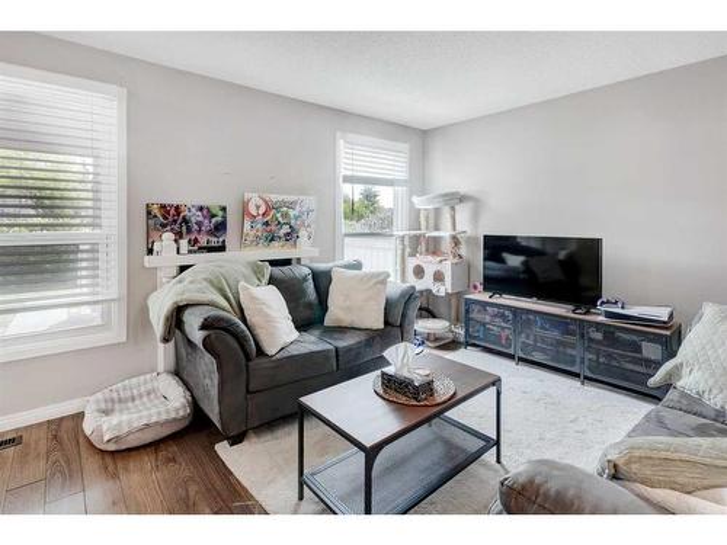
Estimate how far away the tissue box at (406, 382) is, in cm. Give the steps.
Endpoints: (380, 380), (434, 389)
Physical span ~ 25.5 cm
Apparent span = sqrt((434 - 380)**2 + (389 - 380)**2) = 55 px
Focal length ~ 380 px
Depth = focal length * physical span / apparent span = 380 * 25.5 / 55 = 176.2 cm
